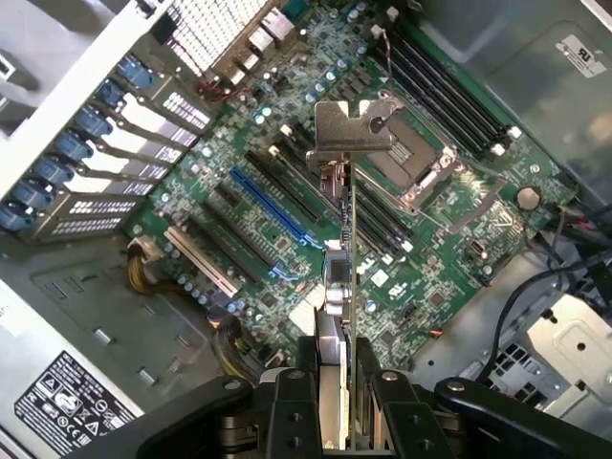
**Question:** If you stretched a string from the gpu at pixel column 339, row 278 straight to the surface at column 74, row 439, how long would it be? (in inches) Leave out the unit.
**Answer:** 7.7

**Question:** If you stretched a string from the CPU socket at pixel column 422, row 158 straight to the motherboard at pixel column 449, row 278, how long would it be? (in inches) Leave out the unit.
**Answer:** 4.5

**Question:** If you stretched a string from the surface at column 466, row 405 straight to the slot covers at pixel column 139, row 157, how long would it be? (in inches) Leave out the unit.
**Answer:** 10.9

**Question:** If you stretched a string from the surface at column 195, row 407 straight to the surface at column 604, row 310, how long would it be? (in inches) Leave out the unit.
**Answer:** 12.4

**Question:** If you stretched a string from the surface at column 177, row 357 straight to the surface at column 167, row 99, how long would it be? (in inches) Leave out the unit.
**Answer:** 7.3

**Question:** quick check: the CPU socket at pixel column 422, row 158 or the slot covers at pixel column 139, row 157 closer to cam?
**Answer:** slot covers

